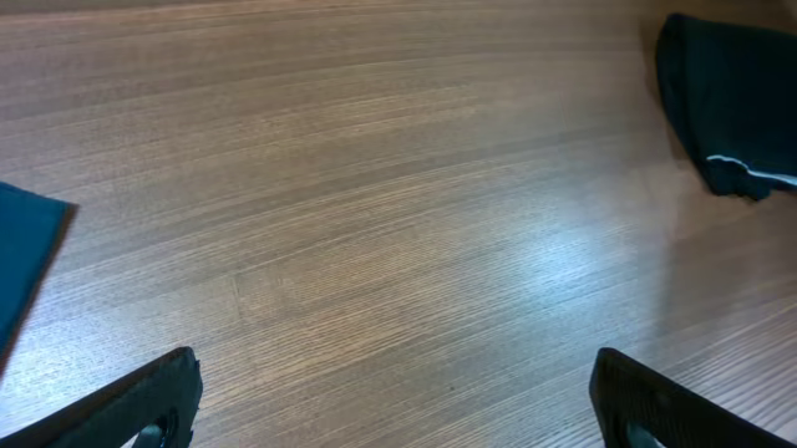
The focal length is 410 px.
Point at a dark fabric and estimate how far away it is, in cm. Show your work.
Position in the image: (726, 64)
Opposite edges: (726, 24), (726, 194)
Apparent span = 194 − 24 = 170 px
Real span ≈ 23.1 cm
Distance from the camera = focal length × real span ÷ apparent span = 410 × 23.1 ÷ 170 = 55.7 cm
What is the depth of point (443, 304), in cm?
38.3
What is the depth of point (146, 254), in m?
0.332
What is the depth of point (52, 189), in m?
0.328
